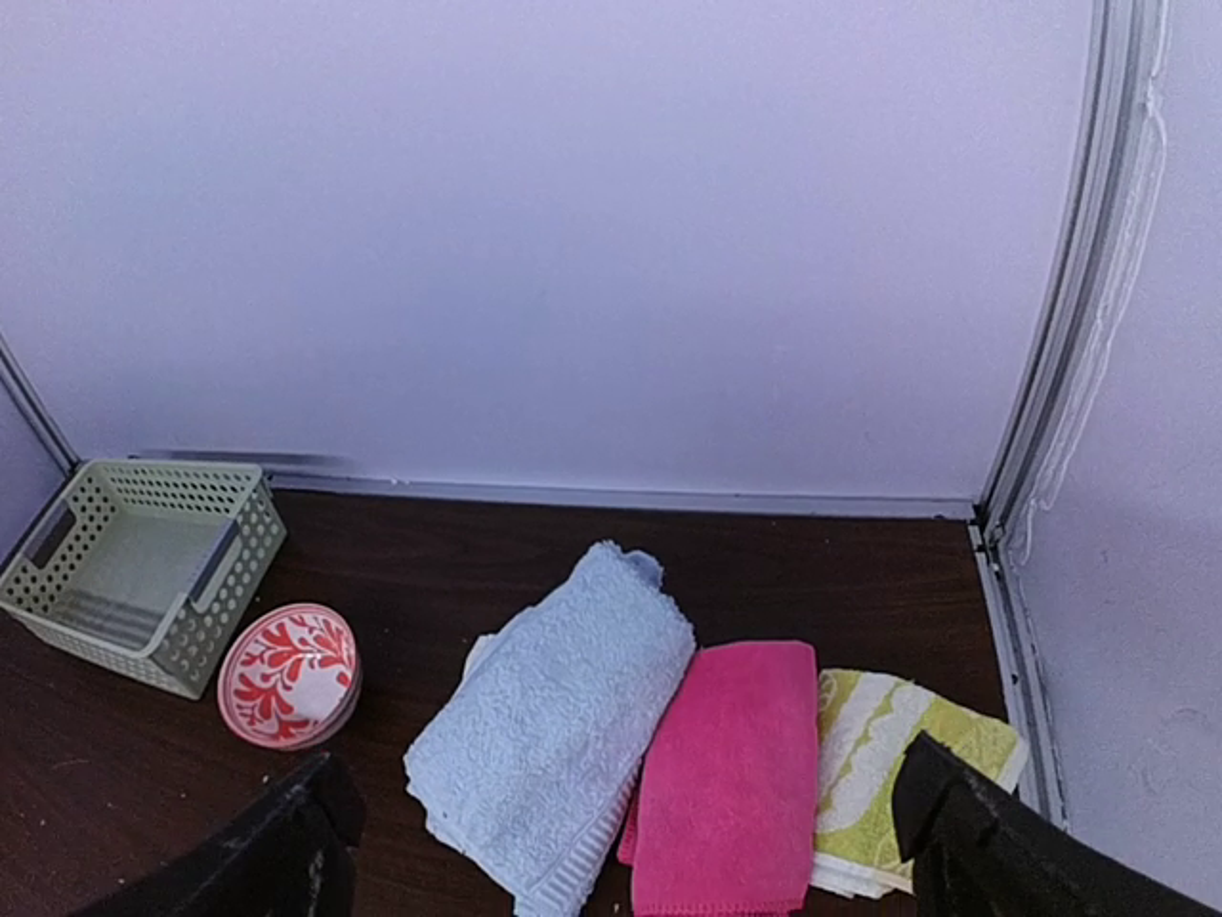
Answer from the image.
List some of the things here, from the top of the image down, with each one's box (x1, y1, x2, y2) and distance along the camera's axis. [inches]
white plastic basket: [0, 460, 286, 699]; 21.2 in
light blue towel: [405, 543, 695, 917]; 11.9 in
red and white container: [218, 604, 361, 751]; 16.7 in
pink towel: [619, 642, 817, 917]; 11.2 in
yellow patterned towel: [811, 669, 1027, 898]; 13.0 in

